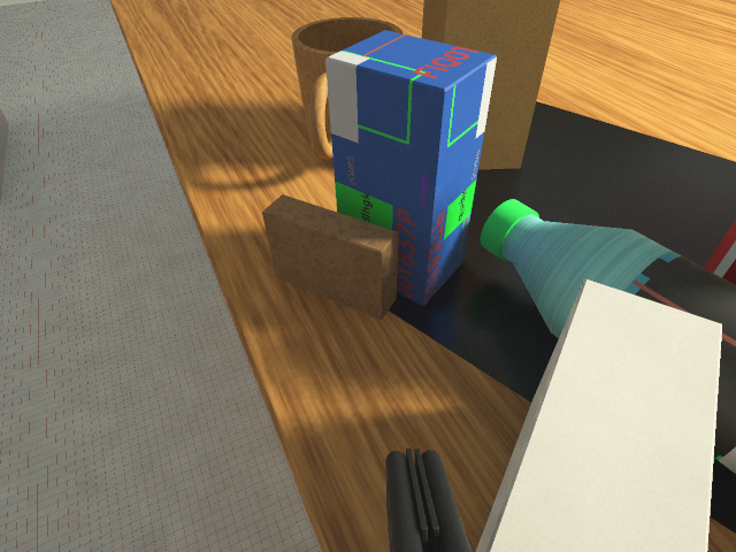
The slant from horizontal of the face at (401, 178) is 90 deg.
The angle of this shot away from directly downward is 46 deg.
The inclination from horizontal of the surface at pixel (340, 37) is 87 deg.
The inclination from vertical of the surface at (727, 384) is 36 deg.
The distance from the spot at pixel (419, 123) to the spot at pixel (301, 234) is 0.080 m.
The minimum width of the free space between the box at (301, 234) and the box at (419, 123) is 0.004 m.
